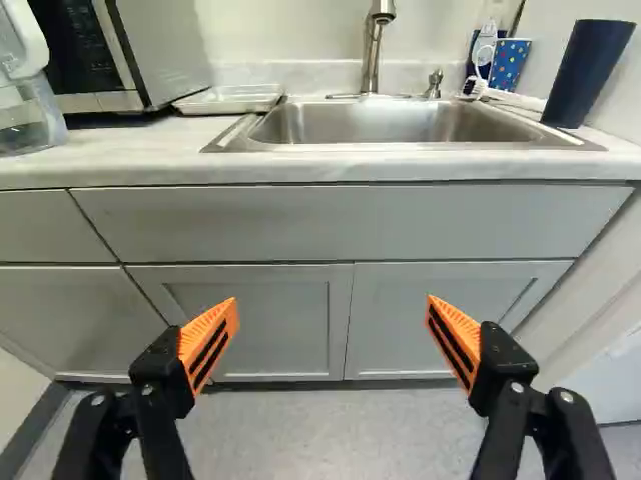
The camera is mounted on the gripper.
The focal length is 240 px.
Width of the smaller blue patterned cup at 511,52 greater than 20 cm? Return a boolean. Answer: false
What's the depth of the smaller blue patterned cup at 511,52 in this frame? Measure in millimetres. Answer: 602 mm
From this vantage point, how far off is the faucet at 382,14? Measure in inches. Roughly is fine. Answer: 18 in
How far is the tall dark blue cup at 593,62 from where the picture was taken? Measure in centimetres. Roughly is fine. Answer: 38 cm
